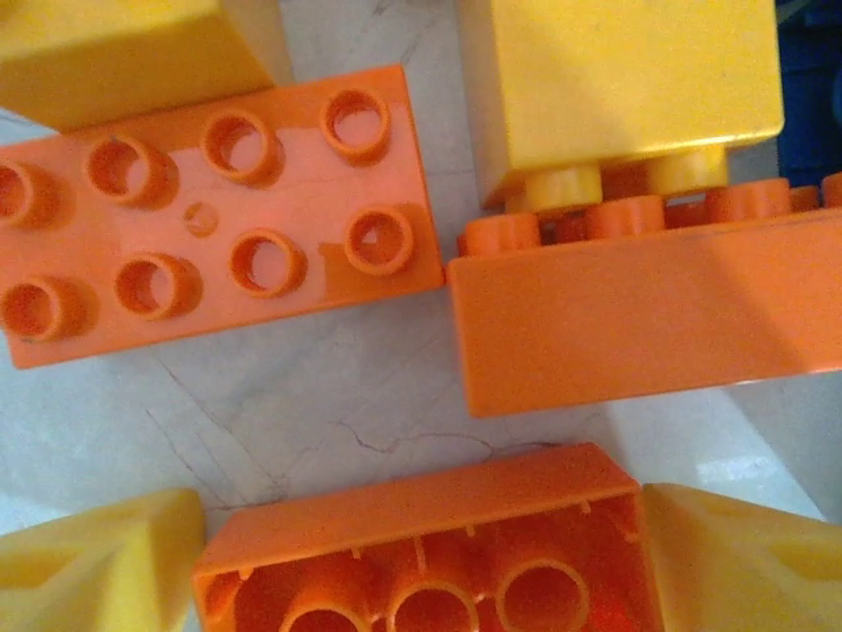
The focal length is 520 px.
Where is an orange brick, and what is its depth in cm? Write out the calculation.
Pixel: (270, 204)
Endpoints: (185, 106), (228, 327)
Size in the image = √((228 − 185)² + (327 − 106)²) = 225 px
Physical size ≈ 3.0 cm
Distance = focal length × physical size / size in the image = 520 × 3.0 / 225 = 6.9 cm
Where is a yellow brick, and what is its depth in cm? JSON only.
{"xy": [83, 62], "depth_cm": 5.5}
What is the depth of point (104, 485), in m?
0.094
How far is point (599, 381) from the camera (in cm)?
6.1
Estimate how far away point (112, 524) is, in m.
0.075
